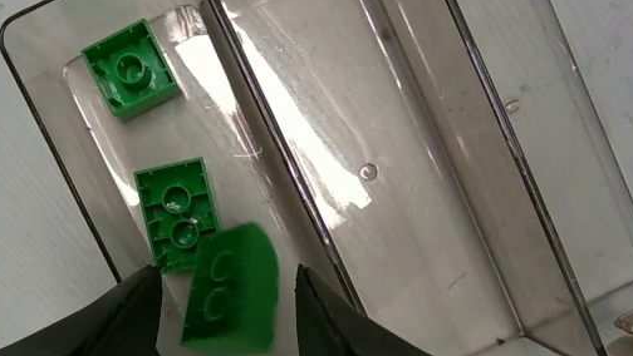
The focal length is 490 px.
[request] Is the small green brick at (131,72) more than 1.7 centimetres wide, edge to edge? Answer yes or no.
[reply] Yes.
